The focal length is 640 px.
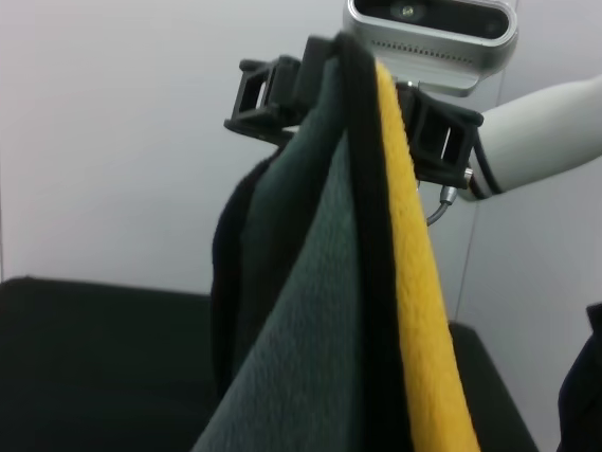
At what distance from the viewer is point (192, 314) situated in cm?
73.4

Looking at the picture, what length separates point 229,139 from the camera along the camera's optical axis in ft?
2.467

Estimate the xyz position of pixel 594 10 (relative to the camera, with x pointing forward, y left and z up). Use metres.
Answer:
(0.755, -0.338, 0.250)

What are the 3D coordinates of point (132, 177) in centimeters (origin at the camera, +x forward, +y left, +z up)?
(76.1, 19.8, 5.7)

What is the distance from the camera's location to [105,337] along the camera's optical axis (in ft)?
2.196

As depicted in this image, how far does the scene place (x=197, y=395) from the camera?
22.73 inches

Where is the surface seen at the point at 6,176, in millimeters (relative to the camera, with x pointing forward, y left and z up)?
(756, 342, 58)

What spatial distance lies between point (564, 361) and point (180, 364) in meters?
0.591

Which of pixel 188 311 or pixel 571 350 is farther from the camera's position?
pixel 571 350

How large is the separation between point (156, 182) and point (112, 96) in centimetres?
10.8

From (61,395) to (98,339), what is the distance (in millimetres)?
107

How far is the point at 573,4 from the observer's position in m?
0.750

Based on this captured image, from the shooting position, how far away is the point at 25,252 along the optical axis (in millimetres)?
782

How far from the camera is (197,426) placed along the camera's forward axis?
0.534m

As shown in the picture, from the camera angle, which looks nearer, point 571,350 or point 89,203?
point 89,203

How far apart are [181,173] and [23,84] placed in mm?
197

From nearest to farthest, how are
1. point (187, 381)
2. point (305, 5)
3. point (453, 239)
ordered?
point (187, 381) → point (305, 5) → point (453, 239)

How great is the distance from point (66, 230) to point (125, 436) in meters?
0.340

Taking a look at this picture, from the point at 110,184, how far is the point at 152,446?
35.7cm

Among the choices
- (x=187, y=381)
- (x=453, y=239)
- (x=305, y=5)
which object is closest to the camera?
(x=187, y=381)

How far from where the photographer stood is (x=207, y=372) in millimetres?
618

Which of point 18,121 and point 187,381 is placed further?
point 18,121

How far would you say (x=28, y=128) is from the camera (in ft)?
2.434
